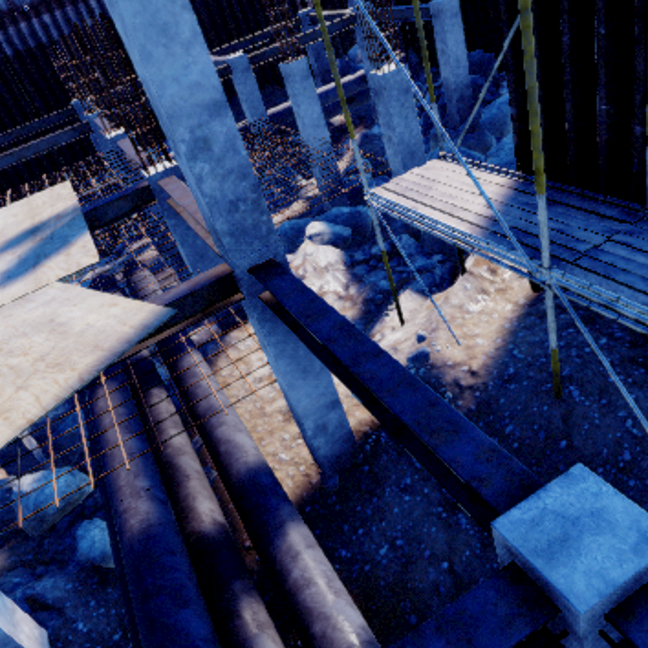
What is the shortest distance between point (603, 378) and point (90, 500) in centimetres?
888

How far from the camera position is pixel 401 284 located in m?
12.7

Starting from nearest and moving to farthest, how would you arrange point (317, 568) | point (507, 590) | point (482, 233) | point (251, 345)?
point (507, 590) → point (317, 568) → point (482, 233) → point (251, 345)

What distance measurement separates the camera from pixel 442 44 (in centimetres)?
1787

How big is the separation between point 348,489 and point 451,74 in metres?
14.4

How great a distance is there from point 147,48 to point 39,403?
3382 millimetres

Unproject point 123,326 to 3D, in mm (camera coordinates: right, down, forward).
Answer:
(-2124, 50, 6336)

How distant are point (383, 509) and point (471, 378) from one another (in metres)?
2.24

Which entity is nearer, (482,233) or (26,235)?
(482,233)

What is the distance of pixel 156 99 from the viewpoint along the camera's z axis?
5.76 metres

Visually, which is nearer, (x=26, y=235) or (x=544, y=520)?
(x=544, y=520)

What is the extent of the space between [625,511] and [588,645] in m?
0.64

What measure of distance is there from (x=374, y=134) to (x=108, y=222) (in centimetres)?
1380

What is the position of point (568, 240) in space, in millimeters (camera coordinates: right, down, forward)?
(2792, -928, 6629)

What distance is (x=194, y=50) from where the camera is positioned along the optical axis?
559 cm

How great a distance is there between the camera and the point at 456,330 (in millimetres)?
9339

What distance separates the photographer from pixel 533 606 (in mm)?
2663

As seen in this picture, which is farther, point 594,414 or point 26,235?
point 26,235

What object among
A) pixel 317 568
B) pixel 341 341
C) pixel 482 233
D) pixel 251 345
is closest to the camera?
pixel 341 341

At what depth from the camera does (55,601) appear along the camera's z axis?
9257 millimetres

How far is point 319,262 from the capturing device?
46.4 feet

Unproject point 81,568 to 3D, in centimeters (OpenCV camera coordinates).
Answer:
(-407, 415, 980)

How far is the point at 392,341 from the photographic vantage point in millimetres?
10539
